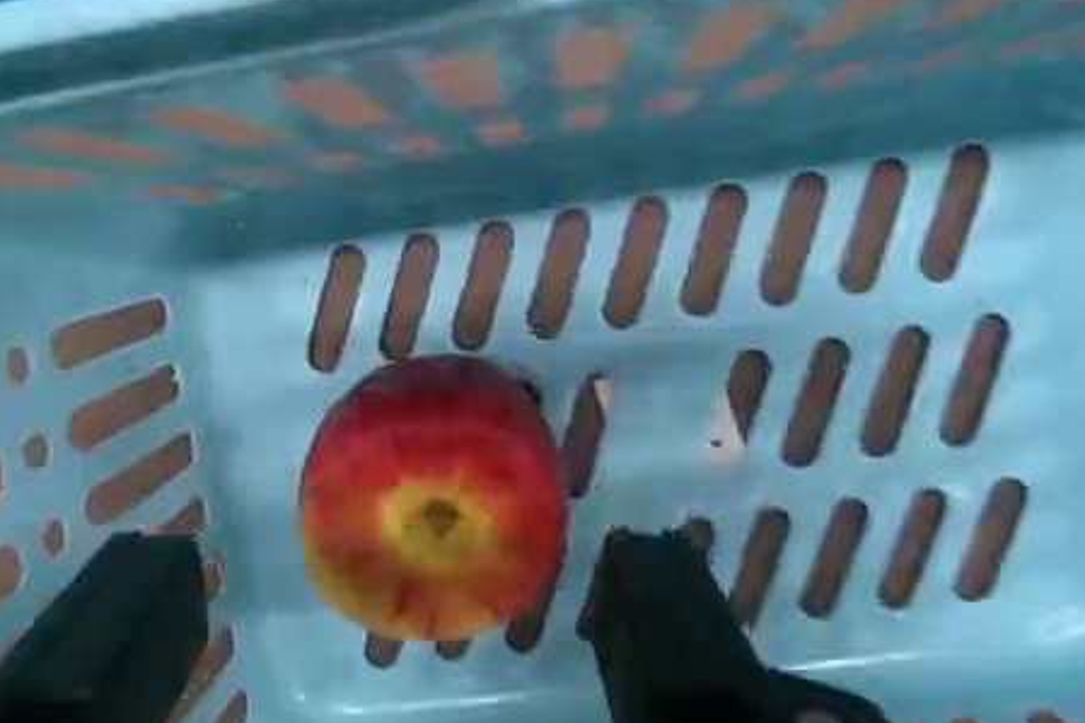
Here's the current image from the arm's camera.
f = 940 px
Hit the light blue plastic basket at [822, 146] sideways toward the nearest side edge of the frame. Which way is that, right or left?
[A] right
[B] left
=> A
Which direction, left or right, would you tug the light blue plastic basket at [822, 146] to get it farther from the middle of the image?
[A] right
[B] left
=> A
